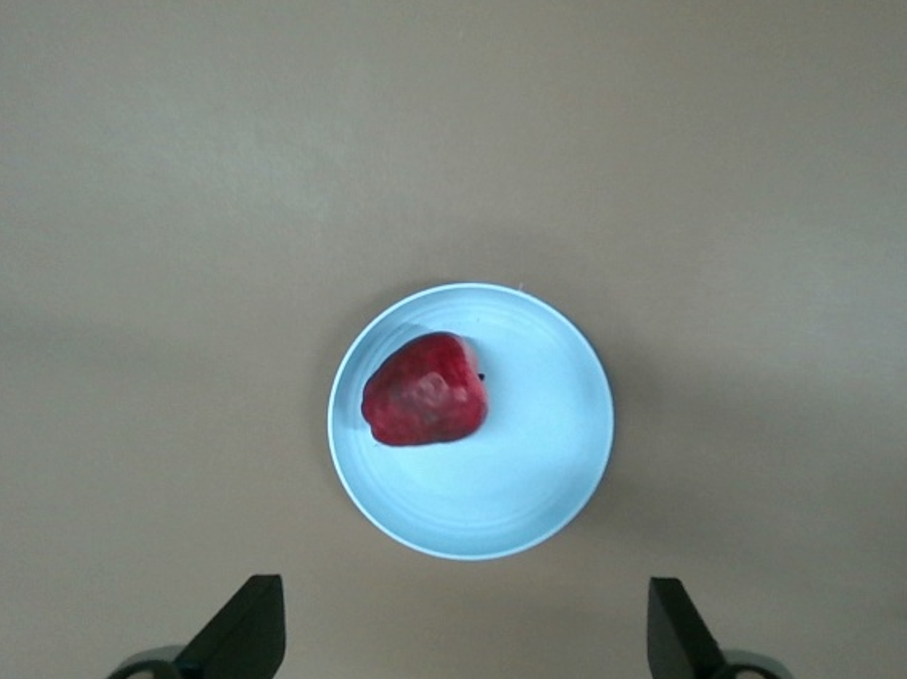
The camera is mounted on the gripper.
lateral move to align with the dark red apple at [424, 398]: Left: 1.5 in.
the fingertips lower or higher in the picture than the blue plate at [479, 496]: Lower.
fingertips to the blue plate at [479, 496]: 11.4 in.
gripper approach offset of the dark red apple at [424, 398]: 8.5 in.
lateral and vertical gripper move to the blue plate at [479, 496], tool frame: Left: 0.3 in, down: 1.9 in.
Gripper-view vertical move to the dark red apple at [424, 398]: Up.
